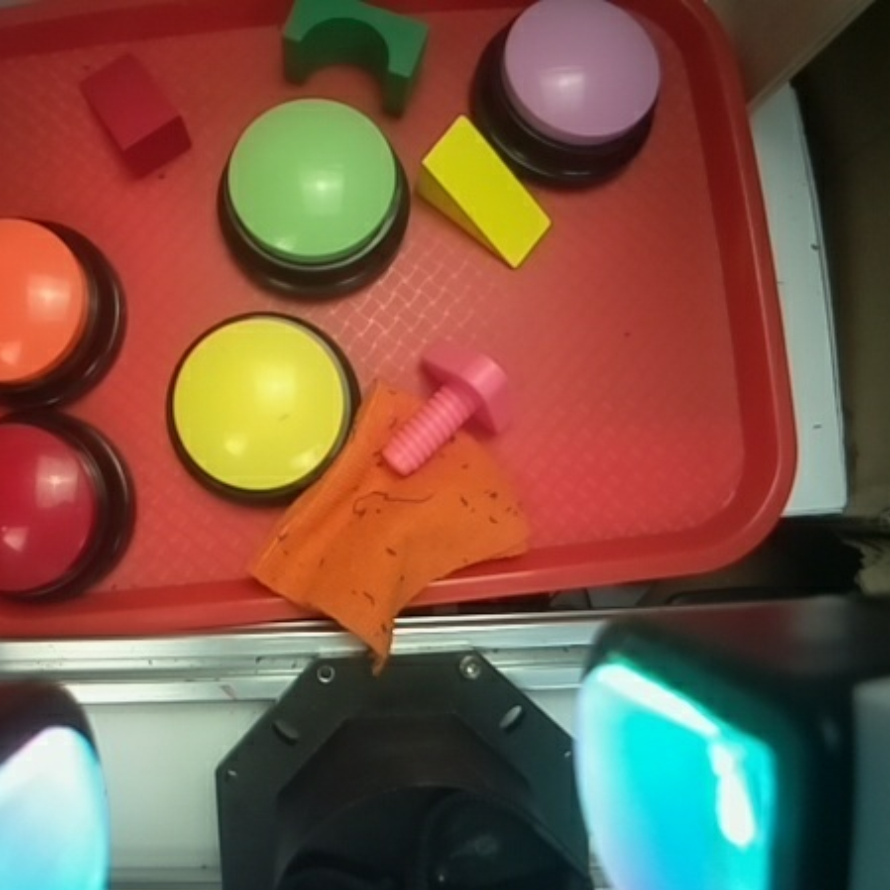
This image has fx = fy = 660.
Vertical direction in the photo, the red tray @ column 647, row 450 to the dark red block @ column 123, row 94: up.
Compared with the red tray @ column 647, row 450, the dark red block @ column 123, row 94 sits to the left in the photo.
